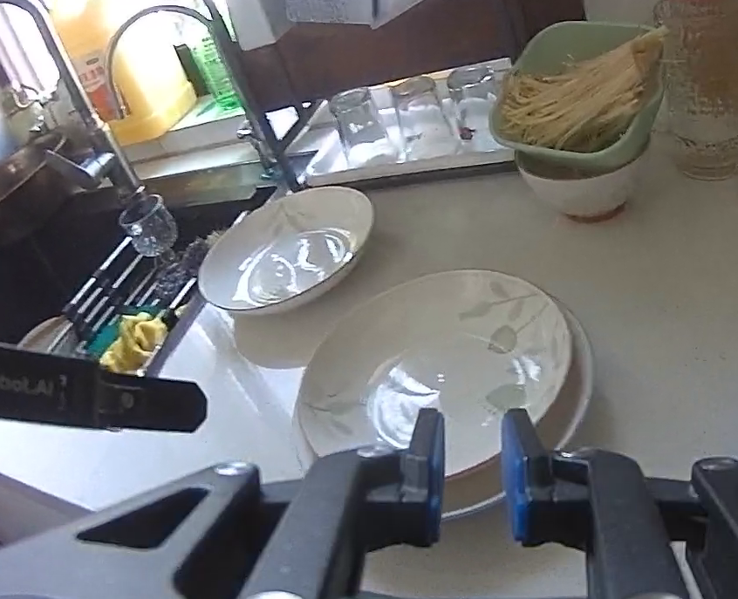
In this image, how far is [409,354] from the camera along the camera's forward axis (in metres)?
0.473

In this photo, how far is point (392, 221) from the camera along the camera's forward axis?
0.640 m

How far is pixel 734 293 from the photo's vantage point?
410 millimetres

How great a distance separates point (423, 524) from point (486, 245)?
1.577 feet

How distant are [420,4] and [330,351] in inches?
14.15

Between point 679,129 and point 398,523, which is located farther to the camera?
point 679,129

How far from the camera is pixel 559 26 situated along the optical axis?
0.514 metres

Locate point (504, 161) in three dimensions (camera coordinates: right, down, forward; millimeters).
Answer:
(135, -139, 625)

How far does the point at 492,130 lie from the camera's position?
20.15 inches

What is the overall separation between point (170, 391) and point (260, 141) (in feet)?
2.141

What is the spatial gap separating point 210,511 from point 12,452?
24.71 inches

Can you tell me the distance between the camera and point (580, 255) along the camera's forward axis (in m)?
0.504

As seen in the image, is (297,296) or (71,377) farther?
(297,296)

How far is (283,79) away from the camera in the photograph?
728 mm

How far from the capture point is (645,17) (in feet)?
1.957

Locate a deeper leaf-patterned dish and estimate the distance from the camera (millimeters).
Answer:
(286, 251), 663 millimeters

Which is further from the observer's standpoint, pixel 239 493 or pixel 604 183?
pixel 604 183

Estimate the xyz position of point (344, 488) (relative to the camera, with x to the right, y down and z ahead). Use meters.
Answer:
(-0.004, 0.025, 0.084)
